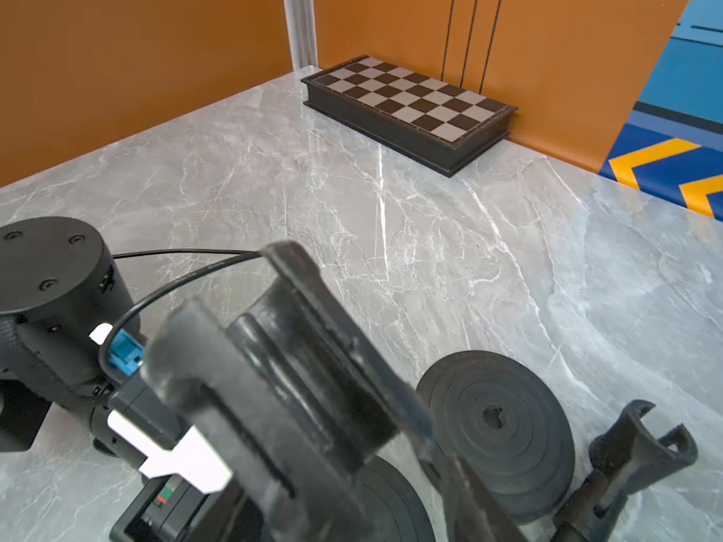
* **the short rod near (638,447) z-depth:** 21 centimeters.
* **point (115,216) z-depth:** 42 centimeters.
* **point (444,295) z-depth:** 34 centimeters.
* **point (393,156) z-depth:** 50 centimeters.
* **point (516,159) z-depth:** 50 centimeters.
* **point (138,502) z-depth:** 16 centimeters.
